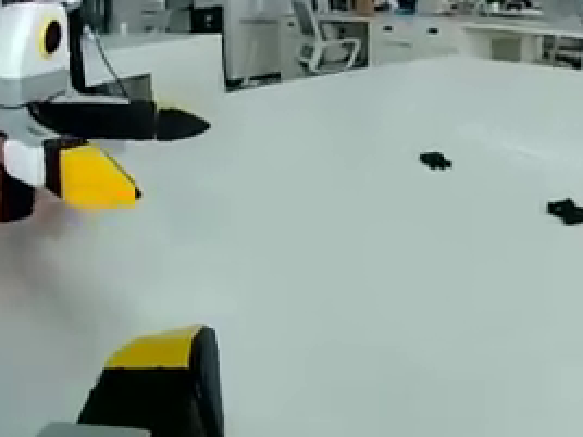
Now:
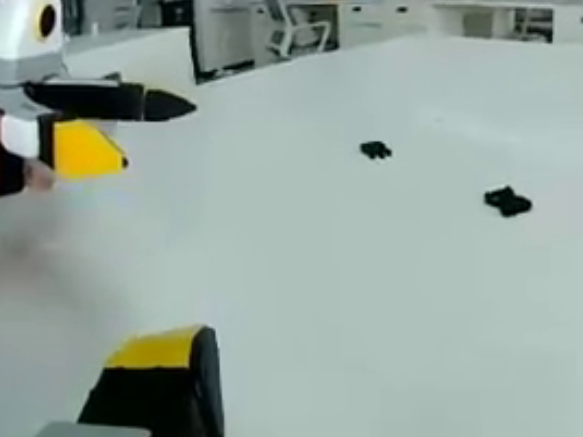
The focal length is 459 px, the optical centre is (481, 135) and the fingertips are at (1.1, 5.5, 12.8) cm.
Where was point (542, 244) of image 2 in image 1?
out of view
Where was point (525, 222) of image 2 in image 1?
[575, 236]
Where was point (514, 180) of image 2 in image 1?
[571, 194]
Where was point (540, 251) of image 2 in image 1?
[580, 265]
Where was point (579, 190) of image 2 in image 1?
out of view
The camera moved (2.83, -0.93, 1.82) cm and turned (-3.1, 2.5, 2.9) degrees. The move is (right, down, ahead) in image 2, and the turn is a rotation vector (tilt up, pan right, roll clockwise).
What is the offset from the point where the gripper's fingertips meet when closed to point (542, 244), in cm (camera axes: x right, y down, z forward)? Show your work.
Match in image 1: out of view, so can't triangulate
Depth by eye ≈ 25.6 cm
Right of the camera ≈ 3.5 cm
Down from the camera ≈ 6.2 cm
Offset = (right, down, depth) − fingertips = (3.5, 6.2, 25.6) − (1.1, 5.5, 12.8) = (2.4, 0.7, 12.8) cm
If I closed now, would that point be between the fingertips? no
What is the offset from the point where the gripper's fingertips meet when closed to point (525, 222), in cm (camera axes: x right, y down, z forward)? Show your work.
Match in image 1: (575, 236)
Lens distortion: too large to triangulate
Depth by eye ≈ 27.9 cm
Right of the camera = (x − centre x) × depth ÷ focal length = (525 − 481) × 27.9 ÷ 459 = 2.7 cm
Down from the camera = (y − centre y) × depth ÷ focal length = (222 − 135) × 27.9 ÷ 459 = 5.3 cm
Offset = (right, down, depth) − fingertips = (2.7, 5.3, 27.9) − (1.1, 5.5, 12.8) = (1.6, -0.2, 15.1) cm
If I closed now, would that point be between the fingertips? no
